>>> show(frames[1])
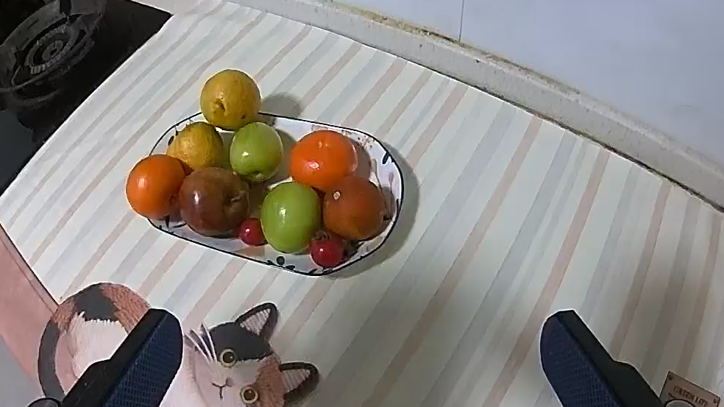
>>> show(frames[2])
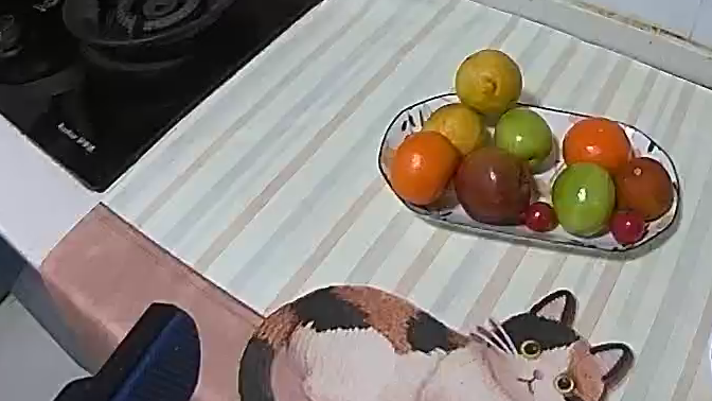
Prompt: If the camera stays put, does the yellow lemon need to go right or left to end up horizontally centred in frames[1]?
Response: right

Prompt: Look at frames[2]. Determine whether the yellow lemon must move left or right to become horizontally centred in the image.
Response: left

